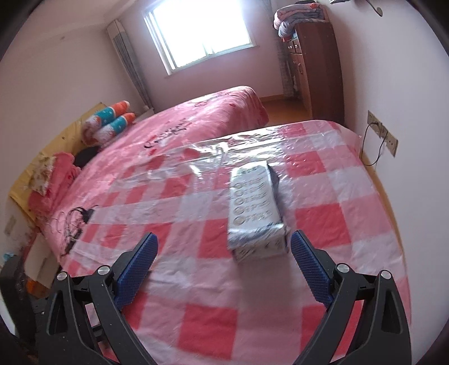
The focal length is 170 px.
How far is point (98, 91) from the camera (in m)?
1.854
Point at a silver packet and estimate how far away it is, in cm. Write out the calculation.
Position in the image: (257, 208)
Edges: (228, 215), (278, 206)
Apparent span = sqrt((278 - 228)^2 + (215 - 206)^2) = 51 px
Physical span ≈ 5.4 cm
Depth = focal length * physical span / apparent span = 170 * 5.4 / 51 = 18.0 cm
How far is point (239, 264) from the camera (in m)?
0.165
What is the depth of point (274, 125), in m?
1.624
